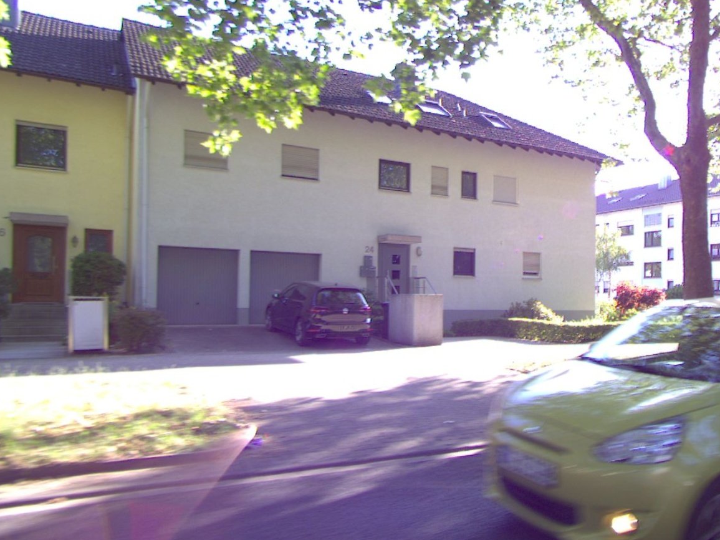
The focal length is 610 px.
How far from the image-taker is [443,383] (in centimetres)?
887

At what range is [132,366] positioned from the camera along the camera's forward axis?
34.5 ft

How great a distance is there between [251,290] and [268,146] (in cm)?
421

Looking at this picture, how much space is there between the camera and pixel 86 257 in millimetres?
17138

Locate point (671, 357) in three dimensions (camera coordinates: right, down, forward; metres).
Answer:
(2.19, 0.59, 4.04)

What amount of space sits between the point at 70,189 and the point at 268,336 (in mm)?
7594

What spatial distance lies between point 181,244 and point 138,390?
11.5 m

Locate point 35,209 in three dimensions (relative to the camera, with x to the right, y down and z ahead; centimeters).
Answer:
(-833, -148, 1766)

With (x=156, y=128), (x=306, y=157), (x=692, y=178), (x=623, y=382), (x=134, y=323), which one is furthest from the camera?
(x=306, y=157)

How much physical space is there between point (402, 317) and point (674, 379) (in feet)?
40.8

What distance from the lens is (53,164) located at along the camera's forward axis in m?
18.5

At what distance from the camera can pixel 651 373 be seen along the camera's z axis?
3.81m

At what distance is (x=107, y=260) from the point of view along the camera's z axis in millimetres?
17168

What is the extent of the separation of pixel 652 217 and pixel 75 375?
54.7 meters

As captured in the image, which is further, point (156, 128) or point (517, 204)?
point (517, 204)

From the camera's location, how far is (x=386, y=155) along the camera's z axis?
20843 millimetres

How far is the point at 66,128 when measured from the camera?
18705 millimetres

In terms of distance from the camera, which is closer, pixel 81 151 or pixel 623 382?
pixel 623 382

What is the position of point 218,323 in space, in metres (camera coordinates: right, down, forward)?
(-3.67, 1.40, 17.15)

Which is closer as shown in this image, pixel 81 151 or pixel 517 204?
pixel 81 151

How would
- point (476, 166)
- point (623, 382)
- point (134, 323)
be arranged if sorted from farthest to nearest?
1. point (476, 166)
2. point (134, 323)
3. point (623, 382)

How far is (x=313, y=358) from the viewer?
453 inches

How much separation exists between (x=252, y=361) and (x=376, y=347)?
11.1ft
